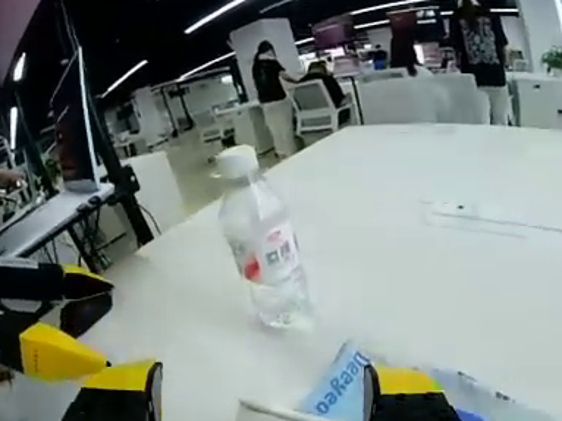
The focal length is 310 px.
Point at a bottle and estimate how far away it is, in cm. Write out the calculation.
Pixel: (253, 211)
Edge pixels: (232, 249), (293, 229)
Size in the image = √((293 - 232)² + (249 - 229)²) = 64 px
Actual size ≈ 5.5 cm
Distance from the camera = focal length · actual size / size in the image = 310 · 5.5 / 64 = 26.6 cm
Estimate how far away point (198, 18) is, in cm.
390.7
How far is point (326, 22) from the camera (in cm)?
284.8
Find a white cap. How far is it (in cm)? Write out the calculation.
Pixel: (236, 163)
Edge pixels: (219, 167), (255, 157)
Size in the image = √((255 - 219)² + (167 - 157)²) = 37 px
Actual size ≈ 3.0 cm
Distance from the camera = focal length · actual size / size in the image = 310 · 3.0 / 37 = 25.1 cm
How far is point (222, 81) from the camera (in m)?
4.867
